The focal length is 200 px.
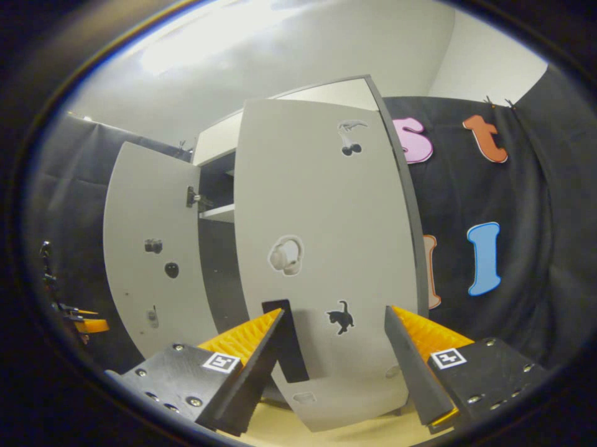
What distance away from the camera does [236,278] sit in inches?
23.06

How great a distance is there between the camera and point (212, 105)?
1.444m

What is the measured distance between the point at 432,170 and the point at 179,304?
89.6 centimetres

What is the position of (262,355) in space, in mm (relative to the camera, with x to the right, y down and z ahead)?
(-25, 84, 90)

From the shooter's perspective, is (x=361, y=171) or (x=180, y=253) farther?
(x=180, y=253)

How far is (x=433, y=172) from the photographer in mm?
576

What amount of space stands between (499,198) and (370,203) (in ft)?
2.205

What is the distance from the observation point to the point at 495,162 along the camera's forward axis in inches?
18.33

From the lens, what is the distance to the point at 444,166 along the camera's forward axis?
1.833 feet

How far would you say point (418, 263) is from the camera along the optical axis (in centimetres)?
26.9

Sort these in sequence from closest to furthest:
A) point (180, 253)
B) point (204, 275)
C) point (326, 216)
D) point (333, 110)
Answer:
point (326, 216) < point (333, 110) < point (180, 253) < point (204, 275)

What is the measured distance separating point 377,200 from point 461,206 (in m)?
0.514

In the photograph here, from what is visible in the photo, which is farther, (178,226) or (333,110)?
(178,226)

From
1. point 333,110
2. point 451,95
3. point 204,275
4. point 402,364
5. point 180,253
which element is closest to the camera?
point 402,364

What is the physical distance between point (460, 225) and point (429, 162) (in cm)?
28.6

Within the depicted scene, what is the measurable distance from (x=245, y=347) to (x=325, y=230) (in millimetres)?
195

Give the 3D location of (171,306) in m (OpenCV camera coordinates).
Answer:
(-0.295, 0.201, 0.345)

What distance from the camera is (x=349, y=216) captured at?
26.8 cm

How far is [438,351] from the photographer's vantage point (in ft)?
0.212

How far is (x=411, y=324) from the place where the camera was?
0.338 feet

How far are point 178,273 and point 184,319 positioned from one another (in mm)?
124

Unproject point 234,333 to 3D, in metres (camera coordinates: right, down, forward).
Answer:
(-0.046, 0.080, 0.109)

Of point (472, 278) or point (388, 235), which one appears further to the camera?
point (472, 278)
